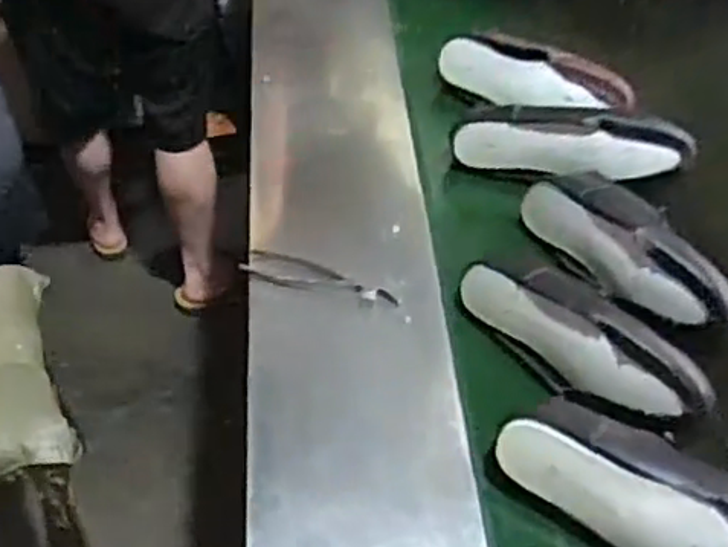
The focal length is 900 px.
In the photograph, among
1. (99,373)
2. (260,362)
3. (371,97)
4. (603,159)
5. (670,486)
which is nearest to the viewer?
(670,486)

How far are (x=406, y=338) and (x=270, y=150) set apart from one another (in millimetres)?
917

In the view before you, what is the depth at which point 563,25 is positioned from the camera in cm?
165.3

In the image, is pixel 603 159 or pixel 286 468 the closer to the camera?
pixel 286 468

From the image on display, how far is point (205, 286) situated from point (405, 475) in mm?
1187

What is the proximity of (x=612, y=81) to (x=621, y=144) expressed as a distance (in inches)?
6.74

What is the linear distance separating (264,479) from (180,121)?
1122mm

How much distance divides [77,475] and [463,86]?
3.607ft

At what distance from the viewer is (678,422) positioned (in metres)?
0.93

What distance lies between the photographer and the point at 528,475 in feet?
2.89

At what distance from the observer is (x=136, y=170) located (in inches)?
78.09

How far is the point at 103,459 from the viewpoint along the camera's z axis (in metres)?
1.80

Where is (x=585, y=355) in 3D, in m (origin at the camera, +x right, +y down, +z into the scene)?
(0.219, 0.088, 0.977)

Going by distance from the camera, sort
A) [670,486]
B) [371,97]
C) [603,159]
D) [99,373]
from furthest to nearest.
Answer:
[99,373] > [371,97] > [603,159] > [670,486]

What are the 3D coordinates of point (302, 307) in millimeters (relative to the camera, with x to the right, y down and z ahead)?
(-71, 40, 1015)

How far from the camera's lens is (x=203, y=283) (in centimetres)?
199.6

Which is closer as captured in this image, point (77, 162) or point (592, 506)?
point (592, 506)

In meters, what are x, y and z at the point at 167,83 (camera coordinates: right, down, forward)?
(-0.388, -0.369, 1.768)

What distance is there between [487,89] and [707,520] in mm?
740

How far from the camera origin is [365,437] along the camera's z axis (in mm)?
925

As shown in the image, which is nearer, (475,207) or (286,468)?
(286,468)

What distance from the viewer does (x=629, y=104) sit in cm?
130.0

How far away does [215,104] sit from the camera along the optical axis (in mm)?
1819
